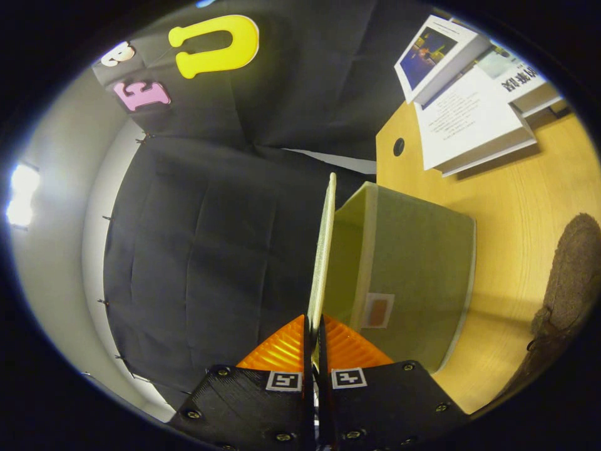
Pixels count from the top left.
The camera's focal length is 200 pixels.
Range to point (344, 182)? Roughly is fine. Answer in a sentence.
That's 36 in.
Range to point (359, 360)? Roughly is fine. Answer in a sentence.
That's 3 in.
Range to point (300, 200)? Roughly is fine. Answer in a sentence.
That's 35 in.
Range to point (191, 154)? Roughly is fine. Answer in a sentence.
That's 37 in.
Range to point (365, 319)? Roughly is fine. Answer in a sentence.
That's 6 in.
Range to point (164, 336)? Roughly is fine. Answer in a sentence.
That's 31 in.
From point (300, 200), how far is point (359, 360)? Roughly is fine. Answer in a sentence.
It's about 33 in.
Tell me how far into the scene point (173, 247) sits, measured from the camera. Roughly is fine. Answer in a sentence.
I'd estimate 34 in.
